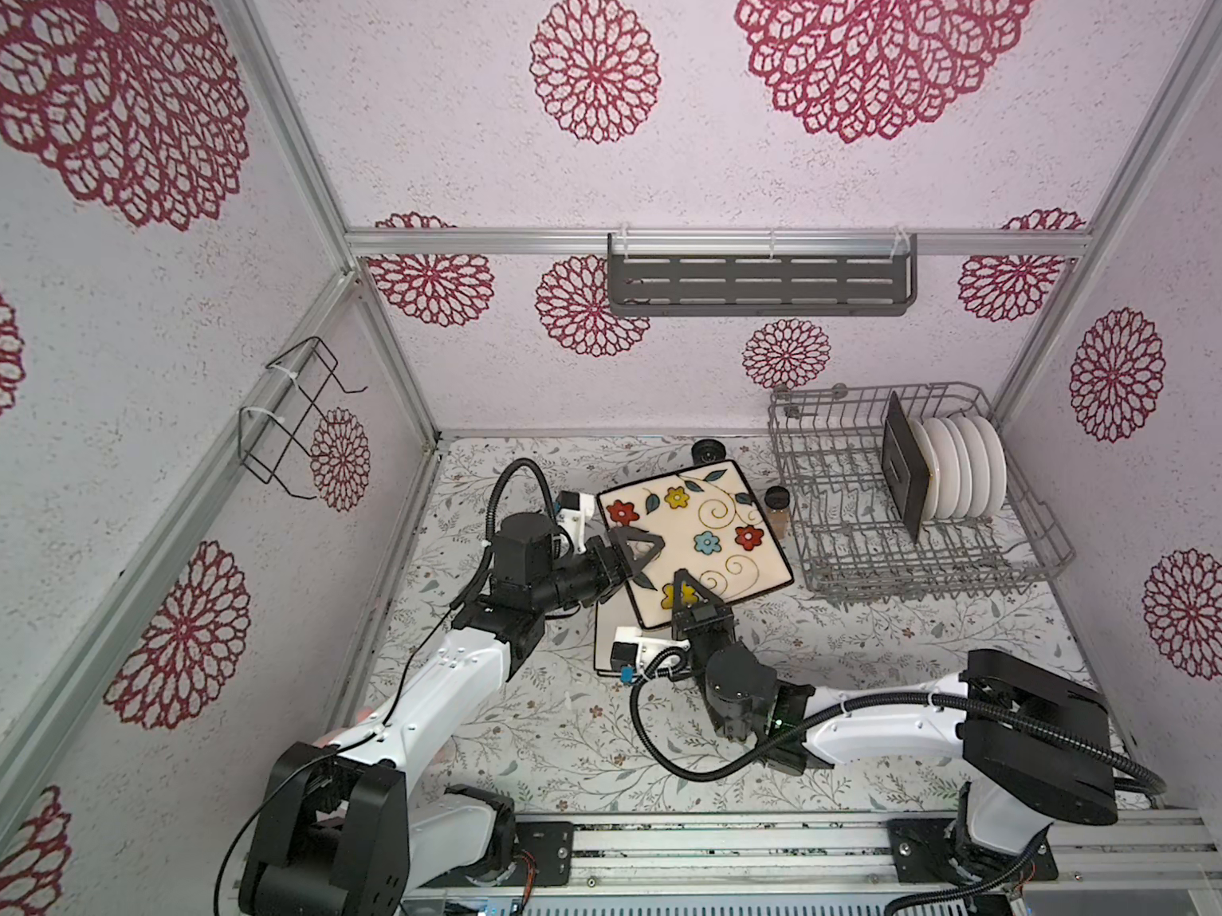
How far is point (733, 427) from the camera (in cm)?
126.8
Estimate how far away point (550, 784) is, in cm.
80.8
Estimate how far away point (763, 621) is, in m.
0.96
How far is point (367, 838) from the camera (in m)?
0.41
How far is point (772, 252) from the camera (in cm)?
94.8
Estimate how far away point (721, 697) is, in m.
0.57
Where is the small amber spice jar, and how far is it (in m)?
(777, 497), 1.001 m
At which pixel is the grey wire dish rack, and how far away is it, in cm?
(850, 540), 106.2 cm
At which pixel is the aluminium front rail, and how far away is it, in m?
(530, 855), 0.746 m
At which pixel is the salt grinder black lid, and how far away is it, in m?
(704, 449), 1.045 m
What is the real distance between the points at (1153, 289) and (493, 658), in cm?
100.3
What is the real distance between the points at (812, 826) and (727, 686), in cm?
34.9
